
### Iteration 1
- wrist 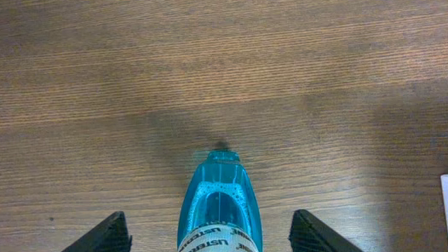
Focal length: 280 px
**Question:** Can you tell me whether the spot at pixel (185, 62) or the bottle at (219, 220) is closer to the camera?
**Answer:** The bottle at (219, 220).

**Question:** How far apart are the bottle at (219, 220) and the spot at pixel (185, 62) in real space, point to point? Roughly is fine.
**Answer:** Approximately 18 cm.


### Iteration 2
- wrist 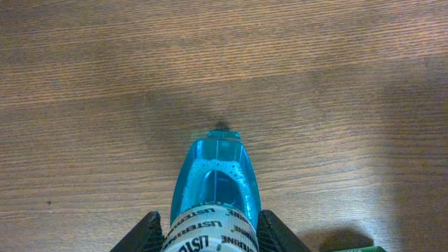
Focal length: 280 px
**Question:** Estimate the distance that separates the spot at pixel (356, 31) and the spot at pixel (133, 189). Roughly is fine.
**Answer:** Approximately 24 cm.

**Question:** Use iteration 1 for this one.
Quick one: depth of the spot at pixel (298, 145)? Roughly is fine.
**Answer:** Approximately 26 cm.


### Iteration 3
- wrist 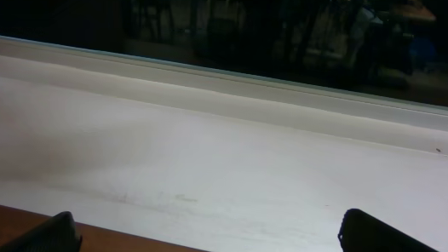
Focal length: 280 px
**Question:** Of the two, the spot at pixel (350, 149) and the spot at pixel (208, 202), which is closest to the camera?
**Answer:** The spot at pixel (350, 149).

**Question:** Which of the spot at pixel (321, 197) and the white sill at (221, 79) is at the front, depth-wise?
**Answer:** The white sill at (221, 79).

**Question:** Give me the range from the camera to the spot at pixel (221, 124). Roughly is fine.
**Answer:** Approximately 34 cm.


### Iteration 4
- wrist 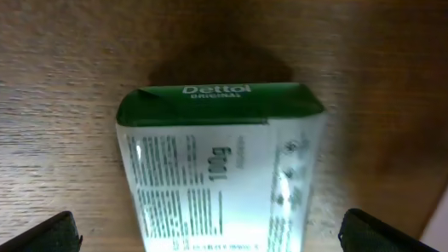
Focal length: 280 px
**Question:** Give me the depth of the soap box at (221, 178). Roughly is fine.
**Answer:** Approximately 8 cm.

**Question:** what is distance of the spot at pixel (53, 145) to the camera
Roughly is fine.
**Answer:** Approximately 10 cm.

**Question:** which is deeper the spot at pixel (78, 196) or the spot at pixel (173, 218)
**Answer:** The spot at pixel (78, 196).

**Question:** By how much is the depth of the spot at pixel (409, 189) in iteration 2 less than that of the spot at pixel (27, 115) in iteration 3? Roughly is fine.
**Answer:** 15 cm.

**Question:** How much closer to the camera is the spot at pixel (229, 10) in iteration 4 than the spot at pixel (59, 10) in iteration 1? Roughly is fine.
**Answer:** 18 cm.

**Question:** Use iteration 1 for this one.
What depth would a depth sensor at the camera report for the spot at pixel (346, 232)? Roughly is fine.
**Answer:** Approximately 25 cm.

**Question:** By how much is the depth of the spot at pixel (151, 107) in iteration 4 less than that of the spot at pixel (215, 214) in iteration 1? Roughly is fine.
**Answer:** 4 cm.

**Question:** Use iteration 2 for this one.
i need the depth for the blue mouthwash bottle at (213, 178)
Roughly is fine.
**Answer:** Approximately 11 cm.

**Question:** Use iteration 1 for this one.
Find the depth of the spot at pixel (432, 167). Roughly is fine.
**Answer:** Approximately 25 cm.

